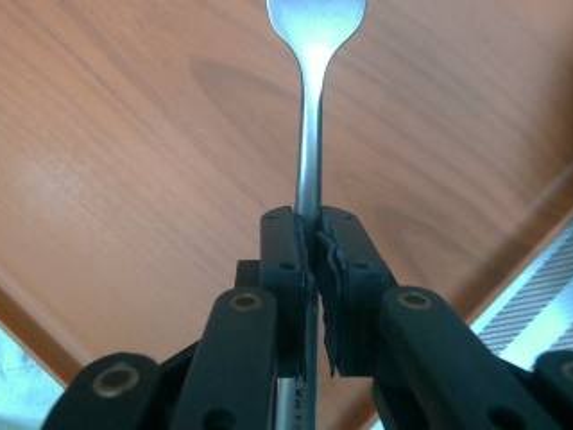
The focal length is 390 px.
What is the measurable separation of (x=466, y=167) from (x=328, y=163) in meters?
0.054

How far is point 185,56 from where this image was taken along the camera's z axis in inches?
6.64

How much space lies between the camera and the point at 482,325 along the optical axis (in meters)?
0.159

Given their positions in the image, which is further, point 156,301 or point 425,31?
point 156,301

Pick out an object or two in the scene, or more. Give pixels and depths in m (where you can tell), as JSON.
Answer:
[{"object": "tray", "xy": [115, 135], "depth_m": 0.174}, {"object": "fork", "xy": [310, 115]}]

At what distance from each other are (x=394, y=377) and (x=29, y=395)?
0.226 metres

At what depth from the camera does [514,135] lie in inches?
6.00

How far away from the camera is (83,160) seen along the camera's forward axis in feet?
0.581

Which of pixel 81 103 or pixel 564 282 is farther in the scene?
pixel 81 103

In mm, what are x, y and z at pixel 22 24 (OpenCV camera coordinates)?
(-125, -90, 178)

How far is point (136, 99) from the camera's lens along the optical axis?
0.565 ft

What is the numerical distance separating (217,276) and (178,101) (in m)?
0.080

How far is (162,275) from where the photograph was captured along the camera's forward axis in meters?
0.175

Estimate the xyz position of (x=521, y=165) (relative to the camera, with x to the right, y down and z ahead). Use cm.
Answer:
(9.1, -1.9, 15.3)

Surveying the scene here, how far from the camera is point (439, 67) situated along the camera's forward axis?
0.155 meters

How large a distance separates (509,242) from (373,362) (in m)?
0.104

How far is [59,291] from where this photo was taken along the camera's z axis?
18.2cm
